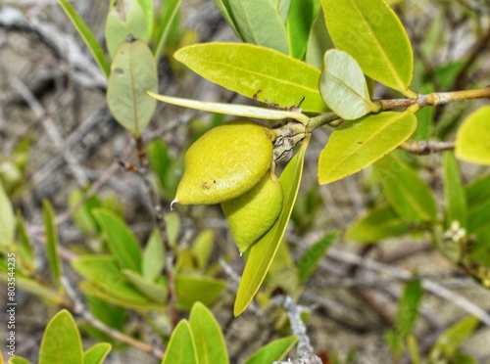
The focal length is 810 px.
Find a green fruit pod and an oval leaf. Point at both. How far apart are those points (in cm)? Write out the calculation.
Green fruit pod: pixel (254, 211), depth ≈ 19.9 cm
Oval leaf: pixel (270, 236), depth ≈ 20.2 cm
Difference in the image plane ≈ 0.8 cm
Depth difference = 20.2 - 19.9 = 0.3 cm
Total distance = √(difference in the image plane² + depth difference²) = √(0.8² + 0.3²) = 0.9 cm
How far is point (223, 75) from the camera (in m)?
0.202
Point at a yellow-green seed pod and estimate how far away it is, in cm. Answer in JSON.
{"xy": [225, 162], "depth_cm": 18.7}
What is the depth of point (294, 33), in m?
0.231
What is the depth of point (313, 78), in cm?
21.0
